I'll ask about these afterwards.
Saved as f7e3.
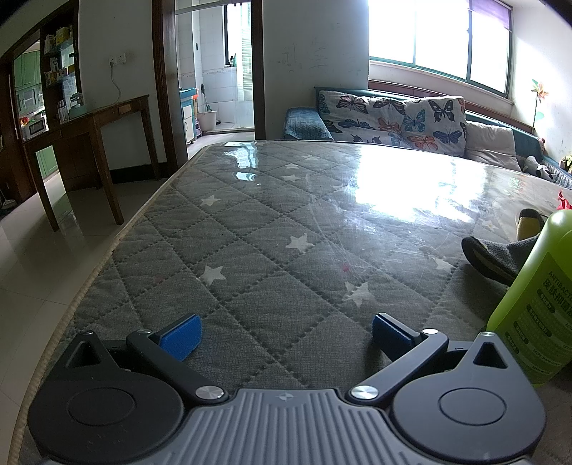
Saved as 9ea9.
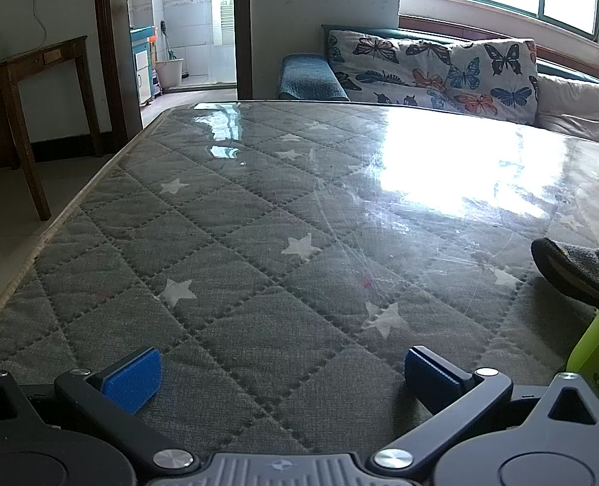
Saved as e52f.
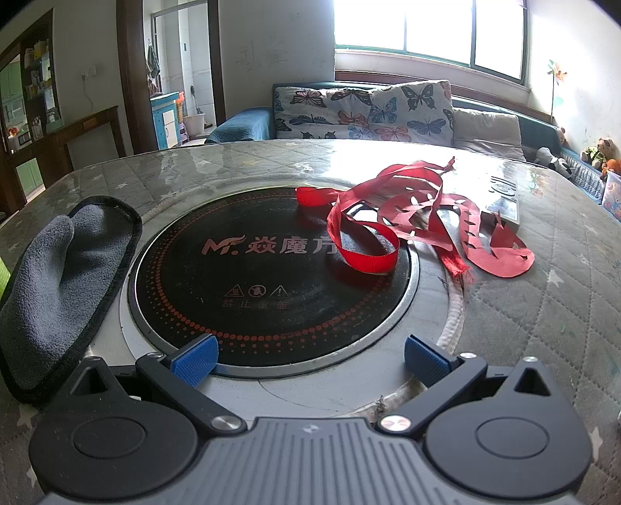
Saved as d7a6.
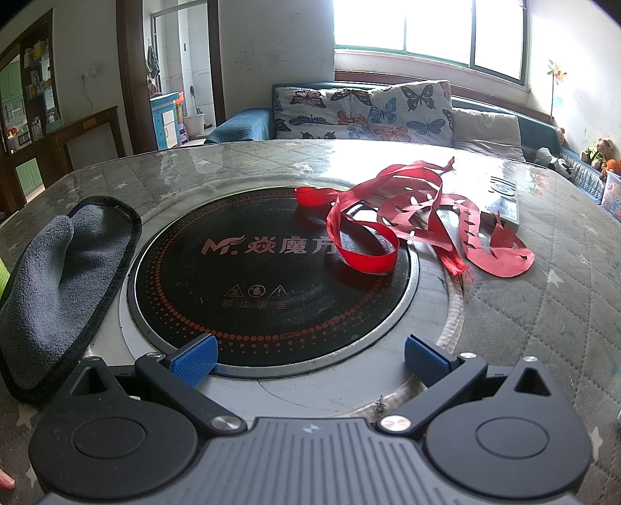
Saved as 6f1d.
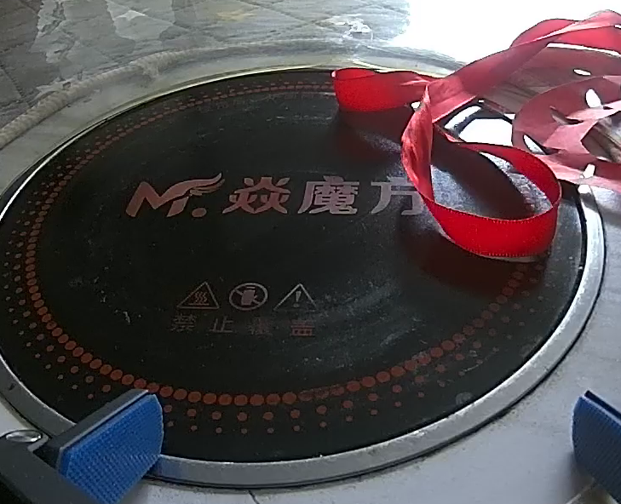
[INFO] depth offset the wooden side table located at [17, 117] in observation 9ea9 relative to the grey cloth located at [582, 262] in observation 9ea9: 1.03 m
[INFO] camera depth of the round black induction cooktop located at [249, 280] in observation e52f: 0.21 m
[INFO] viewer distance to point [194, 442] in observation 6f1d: 0.16 m
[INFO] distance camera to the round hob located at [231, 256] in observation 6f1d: 0.22 m
